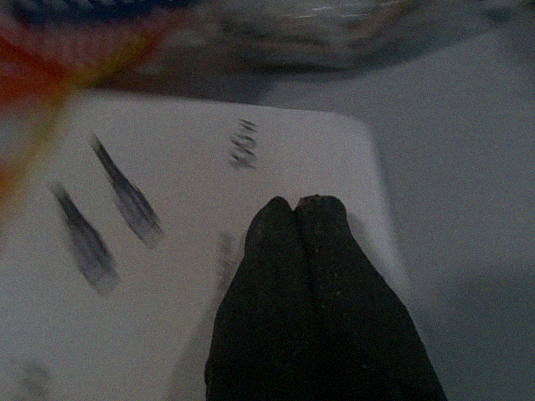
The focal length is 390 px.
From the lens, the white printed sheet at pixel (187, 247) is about 10.5cm away.
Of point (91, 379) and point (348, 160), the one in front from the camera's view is point (91, 379).
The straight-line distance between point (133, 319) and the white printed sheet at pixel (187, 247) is 2.2cm.
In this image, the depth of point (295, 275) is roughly 6.8cm.
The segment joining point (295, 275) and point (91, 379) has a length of 5.2cm.
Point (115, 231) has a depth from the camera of 10.8cm.
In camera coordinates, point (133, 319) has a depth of 9.2cm.
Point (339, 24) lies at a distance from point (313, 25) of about 1.2cm.
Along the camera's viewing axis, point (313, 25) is 16.9cm out.
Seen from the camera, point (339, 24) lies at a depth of 17.1cm.
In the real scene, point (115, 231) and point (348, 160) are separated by 7.7cm, point to point.
